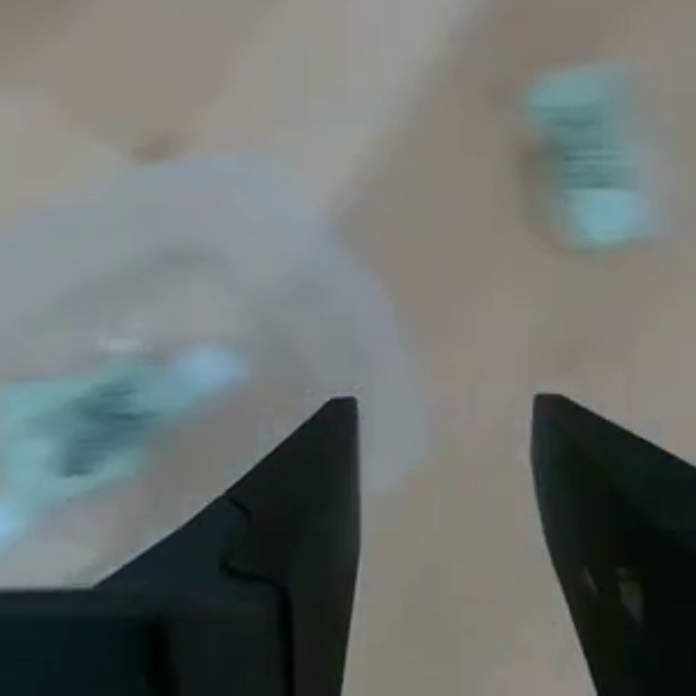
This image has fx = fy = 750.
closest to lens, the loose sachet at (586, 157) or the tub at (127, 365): tub
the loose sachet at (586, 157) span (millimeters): 62
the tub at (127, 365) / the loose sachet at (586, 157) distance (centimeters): 16
